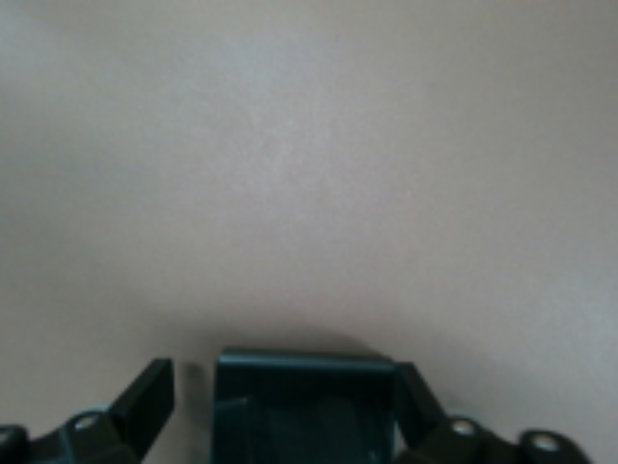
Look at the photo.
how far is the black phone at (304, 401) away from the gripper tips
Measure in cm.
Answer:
2cm
